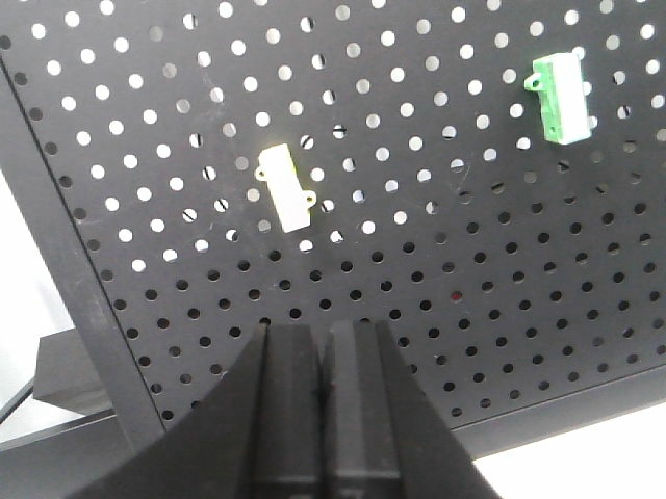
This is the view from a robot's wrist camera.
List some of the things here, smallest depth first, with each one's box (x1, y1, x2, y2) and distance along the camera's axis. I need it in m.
- green plastic block: [524, 53, 591, 145]; 0.213 m
- pale yellow plastic block: [255, 143, 316, 233]; 0.219 m
- black perforated metal board: [0, 0, 666, 428]; 0.233 m

